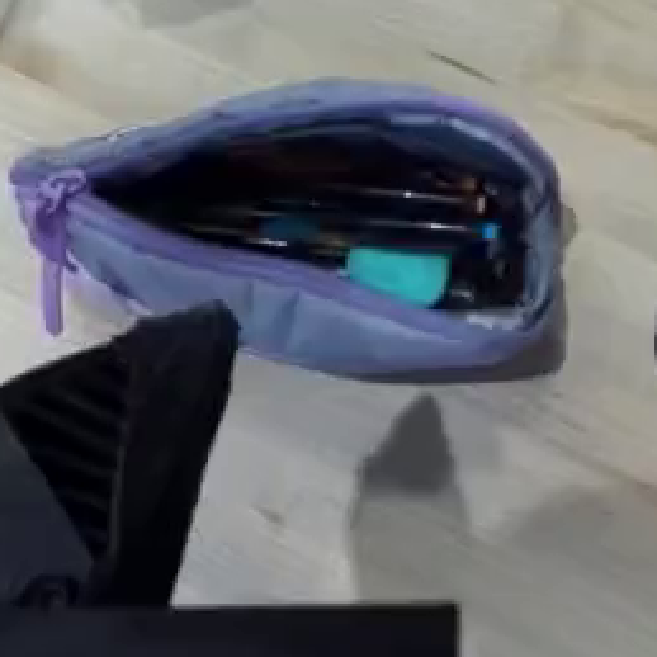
(1) how long the bag at (320, 323) is? (in metres) Digits only.
Solution: 0.190
(2) Width across the bag at (320, 323), please. (in metres) Digits only.
Solution: 0.096
(3) Estimate the distance from the camera to the bag at (320, 323). (in metres) Digits only.
Solution: 0.315
